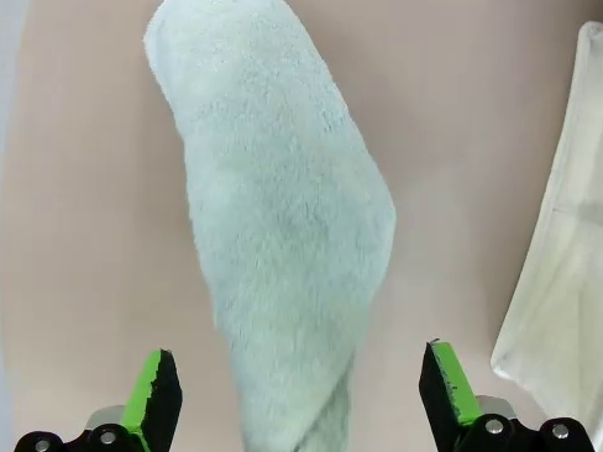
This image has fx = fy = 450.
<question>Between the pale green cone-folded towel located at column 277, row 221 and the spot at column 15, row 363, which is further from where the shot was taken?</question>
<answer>the spot at column 15, row 363</answer>
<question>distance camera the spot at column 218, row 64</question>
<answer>19.6cm</answer>
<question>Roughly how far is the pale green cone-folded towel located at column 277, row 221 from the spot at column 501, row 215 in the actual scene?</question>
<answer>19.6cm</answer>
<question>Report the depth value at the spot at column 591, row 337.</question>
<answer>21.1cm</answer>
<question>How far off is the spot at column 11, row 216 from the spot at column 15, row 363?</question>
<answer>13.4cm</answer>
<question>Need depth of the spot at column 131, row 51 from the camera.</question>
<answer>26.3cm</answer>
